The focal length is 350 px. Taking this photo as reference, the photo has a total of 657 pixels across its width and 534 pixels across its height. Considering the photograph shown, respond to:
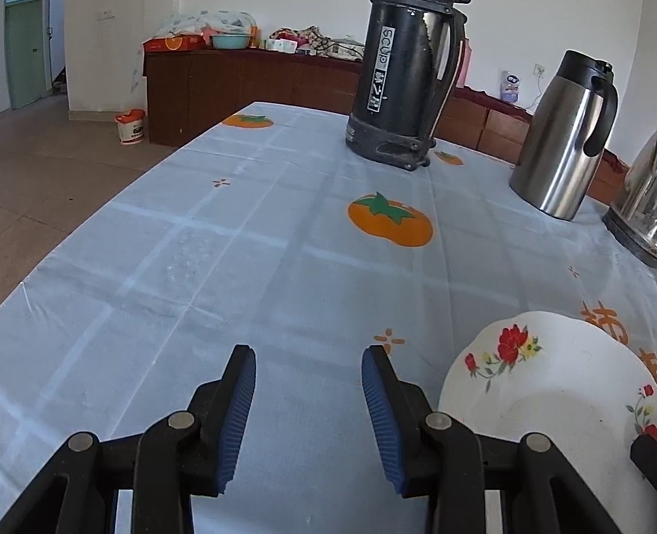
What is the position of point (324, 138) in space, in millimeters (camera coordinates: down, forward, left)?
(-196, 503, 5)

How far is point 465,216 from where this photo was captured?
0.381 metres

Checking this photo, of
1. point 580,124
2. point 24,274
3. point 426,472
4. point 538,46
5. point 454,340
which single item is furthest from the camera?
point 538,46

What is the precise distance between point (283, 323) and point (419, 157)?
1.119 feet

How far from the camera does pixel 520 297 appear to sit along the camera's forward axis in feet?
0.916

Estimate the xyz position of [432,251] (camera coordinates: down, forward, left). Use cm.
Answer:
(-1.4, 30.9, -9.6)

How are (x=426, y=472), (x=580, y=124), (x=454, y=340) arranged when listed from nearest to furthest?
(x=426, y=472) < (x=454, y=340) < (x=580, y=124)

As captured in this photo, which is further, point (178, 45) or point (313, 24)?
point (313, 24)

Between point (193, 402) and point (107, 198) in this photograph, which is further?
point (107, 198)

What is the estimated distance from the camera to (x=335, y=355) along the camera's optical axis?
0.206 m

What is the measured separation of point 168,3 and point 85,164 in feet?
4.894

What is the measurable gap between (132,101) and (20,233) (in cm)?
160.3

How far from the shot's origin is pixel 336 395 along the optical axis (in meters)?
0.185

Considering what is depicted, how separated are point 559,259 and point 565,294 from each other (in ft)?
0.226

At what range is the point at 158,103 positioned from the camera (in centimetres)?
217.5

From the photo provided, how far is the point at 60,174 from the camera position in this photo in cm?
189.4

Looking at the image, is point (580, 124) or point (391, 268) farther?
point (580, 124)

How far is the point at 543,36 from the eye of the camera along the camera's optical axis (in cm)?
165.9

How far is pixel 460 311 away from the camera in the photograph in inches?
9.94

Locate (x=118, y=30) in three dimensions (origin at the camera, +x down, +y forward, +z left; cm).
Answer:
(-218.5, 215.7, 187.7)

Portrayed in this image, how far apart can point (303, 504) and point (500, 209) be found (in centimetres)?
41.9

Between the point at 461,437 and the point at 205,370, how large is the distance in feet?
0.498

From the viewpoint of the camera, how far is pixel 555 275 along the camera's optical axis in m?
0.320
